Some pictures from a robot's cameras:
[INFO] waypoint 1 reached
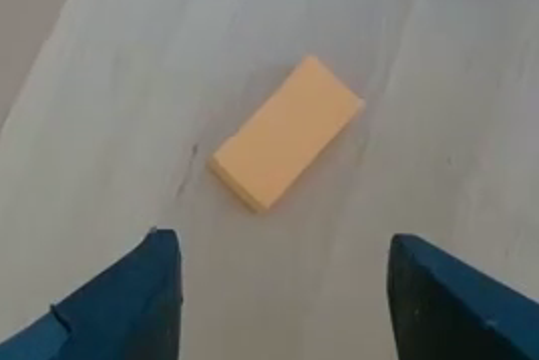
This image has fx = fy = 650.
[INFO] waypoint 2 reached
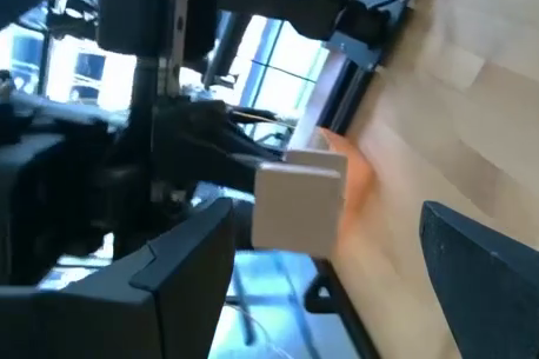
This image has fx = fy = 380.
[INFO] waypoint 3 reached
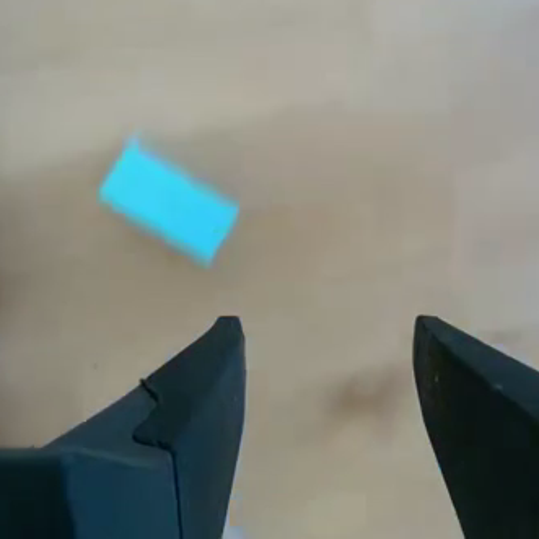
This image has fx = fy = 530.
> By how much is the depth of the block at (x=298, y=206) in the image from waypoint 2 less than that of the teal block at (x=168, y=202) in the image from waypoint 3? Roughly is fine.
99 mm
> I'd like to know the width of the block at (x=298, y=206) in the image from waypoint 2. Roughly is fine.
34 mm
